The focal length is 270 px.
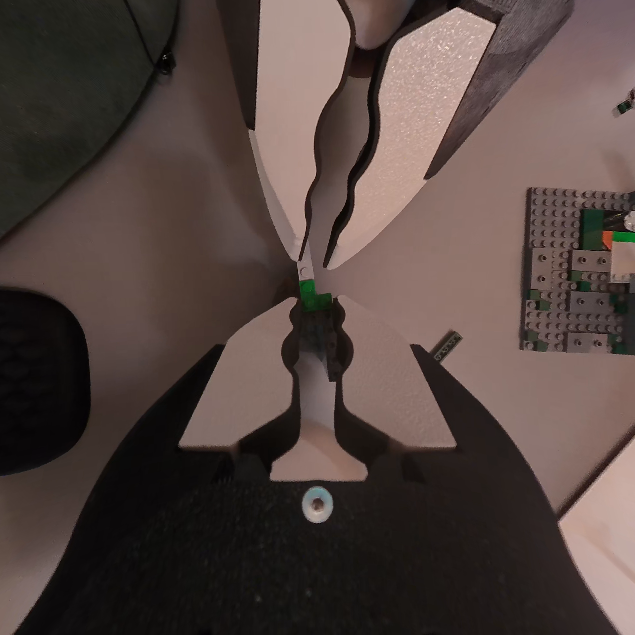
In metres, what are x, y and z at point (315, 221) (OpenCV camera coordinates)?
(-0.002, -0.073, 0.204)

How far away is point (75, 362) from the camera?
0.614 feet

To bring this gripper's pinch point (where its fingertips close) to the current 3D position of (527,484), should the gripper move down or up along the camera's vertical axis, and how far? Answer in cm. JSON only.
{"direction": "down", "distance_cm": 4.4}

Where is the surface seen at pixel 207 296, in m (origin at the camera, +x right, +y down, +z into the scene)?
(-0.083, -0.016, 0.201)

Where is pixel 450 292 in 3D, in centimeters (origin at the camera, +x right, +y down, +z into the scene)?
(10.5, -2.0, 21.0)

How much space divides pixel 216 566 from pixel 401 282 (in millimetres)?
197

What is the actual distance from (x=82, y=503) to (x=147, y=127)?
0.928 feet

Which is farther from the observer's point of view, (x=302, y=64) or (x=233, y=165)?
(x=233, y=165)

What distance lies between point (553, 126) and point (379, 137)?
8.85 inches

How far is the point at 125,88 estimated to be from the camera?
0.562 feet

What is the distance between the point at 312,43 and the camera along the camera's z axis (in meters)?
0.08

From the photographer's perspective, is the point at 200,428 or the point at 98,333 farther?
the point at 98,333

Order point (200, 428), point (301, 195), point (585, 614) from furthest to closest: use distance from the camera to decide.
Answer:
1. point (301, 195)
2. point (200, 428)
3. point (585, 614)

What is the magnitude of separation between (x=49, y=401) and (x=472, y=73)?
0.28 metres

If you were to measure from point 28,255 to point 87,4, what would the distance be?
6.22 inches

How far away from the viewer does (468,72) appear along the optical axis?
80 mm

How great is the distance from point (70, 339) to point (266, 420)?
199mm

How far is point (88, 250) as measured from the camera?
0.643 ft

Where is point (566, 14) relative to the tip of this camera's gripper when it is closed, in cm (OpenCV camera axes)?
(6.7, -7.3, -7.2)

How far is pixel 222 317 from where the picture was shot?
202 mm

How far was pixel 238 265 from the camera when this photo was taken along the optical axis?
0.662 feet

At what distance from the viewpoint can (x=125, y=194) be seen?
19.7 centimetres

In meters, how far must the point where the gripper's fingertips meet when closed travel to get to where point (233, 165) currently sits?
0.14

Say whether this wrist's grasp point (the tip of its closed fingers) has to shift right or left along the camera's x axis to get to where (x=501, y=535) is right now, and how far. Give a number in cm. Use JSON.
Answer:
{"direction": "right", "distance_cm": 3.2}

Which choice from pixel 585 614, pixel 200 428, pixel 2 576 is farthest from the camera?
pixel 2 576

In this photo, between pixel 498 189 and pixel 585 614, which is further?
pixel 498 189

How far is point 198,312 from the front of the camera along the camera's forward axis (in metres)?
0.20
